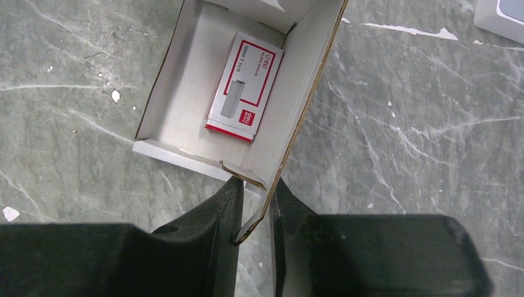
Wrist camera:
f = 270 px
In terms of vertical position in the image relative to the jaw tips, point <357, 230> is further down.
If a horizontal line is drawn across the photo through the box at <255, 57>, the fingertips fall below it.
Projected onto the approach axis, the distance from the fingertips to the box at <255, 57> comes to 10cm.
